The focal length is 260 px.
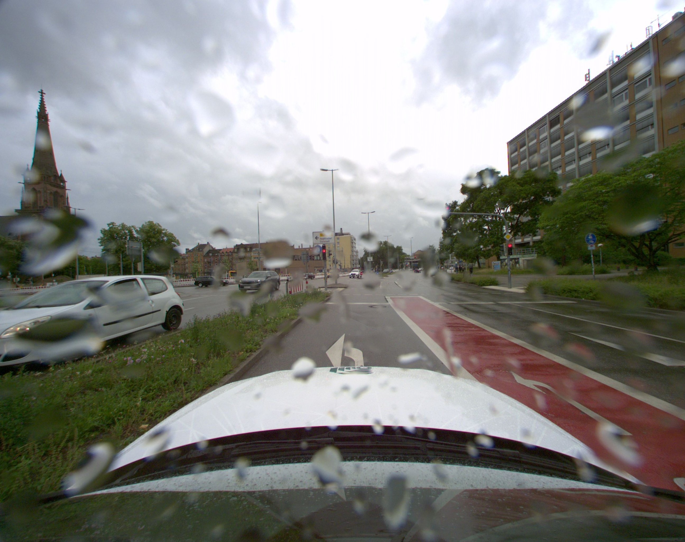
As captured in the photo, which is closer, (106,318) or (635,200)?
(106,318)

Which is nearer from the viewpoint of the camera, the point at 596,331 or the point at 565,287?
the point at 596,331

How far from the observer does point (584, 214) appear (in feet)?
61.6

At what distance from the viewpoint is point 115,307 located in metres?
5.18

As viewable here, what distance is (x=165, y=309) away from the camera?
251 inches

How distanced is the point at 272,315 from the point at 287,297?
478 centimetres

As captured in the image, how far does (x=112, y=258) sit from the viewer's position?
260 feet

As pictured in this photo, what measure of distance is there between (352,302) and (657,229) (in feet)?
65.4

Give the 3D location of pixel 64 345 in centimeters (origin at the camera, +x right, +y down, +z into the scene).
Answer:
(-510, 135, 462)

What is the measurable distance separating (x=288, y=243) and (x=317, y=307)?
1008 cm

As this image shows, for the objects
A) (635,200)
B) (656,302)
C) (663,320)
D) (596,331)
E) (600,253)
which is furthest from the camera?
(600,253)

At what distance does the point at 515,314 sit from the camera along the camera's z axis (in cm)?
826

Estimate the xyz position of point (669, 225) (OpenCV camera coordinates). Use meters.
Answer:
(20.40, -2.77, 16.25)

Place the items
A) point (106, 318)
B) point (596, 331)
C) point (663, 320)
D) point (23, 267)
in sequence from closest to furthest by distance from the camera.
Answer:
point (106, 318) → point (596, 331) → point (663, 320) → point (23, 267)

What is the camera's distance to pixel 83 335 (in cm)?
464

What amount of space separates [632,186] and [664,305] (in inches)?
453

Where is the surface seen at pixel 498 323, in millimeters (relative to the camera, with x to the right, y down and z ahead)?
(4203, 1478, 7141)

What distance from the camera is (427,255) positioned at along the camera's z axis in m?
57.3

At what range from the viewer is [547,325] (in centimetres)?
661

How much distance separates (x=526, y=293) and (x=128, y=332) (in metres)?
17.5

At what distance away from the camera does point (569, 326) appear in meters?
6.57

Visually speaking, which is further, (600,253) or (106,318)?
(600,253)

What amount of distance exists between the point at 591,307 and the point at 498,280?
16.7 m
